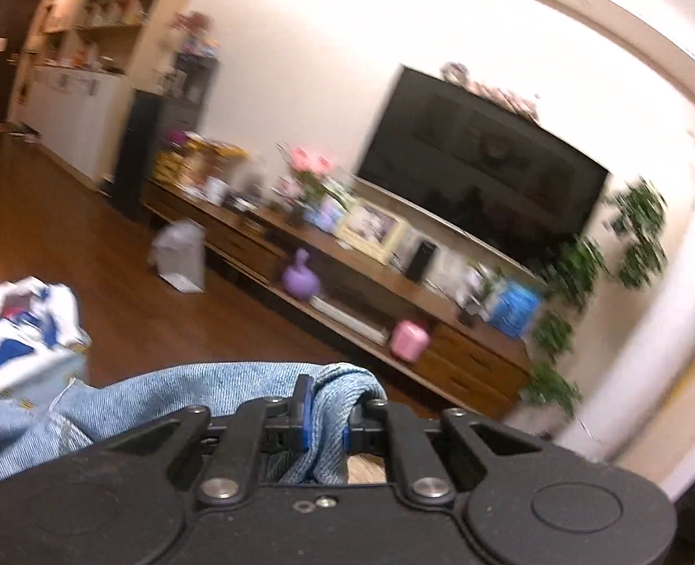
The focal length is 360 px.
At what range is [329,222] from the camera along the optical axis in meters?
1.894

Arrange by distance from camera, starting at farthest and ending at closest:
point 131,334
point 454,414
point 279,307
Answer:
point 279,307 > point 131,334 > point 454,414

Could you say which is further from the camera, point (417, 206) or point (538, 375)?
point (417, 206)

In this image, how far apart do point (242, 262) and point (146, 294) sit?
52.9cm

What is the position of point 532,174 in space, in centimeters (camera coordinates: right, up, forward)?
(88.5, 52.3, 149.5)

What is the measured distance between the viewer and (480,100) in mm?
1514

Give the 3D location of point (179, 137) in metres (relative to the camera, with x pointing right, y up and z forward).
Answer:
(-1.059, 0.940, 1.972)

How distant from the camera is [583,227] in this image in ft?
4.705

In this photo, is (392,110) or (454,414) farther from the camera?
(392,110)

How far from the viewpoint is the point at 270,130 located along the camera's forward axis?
1.977m

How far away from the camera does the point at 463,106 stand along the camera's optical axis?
61.11 inches

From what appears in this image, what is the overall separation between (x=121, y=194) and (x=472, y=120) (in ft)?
7.529

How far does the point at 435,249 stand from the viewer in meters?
1.730

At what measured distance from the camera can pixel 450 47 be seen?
1522 mm

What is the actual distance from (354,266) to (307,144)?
2.621ft

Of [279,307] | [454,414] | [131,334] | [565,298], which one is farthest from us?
[279,307]

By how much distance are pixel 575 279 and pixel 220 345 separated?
1.544 meters

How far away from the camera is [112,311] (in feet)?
4.318

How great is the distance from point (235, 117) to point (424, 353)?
1.799 meters

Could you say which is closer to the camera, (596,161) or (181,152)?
(596,161)

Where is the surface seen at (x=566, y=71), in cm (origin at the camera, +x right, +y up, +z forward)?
(111.4, 107.3, 132.4)

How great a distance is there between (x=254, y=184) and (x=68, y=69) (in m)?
2.731

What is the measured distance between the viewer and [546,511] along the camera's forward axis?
4.6 centimetres
